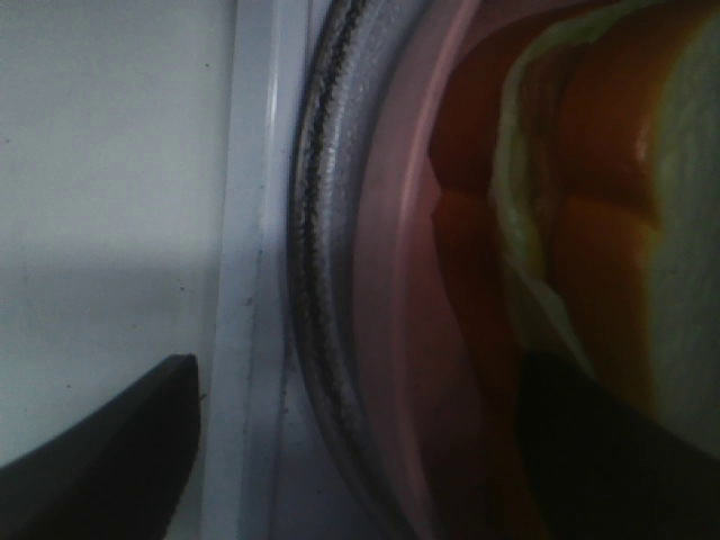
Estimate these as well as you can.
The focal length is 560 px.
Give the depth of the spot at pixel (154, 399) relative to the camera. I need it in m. 0.095 m
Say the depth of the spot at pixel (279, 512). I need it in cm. 14.2 cm
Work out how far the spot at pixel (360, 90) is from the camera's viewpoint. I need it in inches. 4.9 in
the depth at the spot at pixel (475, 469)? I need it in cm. 13.4 cm
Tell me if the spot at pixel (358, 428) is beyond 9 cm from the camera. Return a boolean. true
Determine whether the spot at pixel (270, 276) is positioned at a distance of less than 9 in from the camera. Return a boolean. true
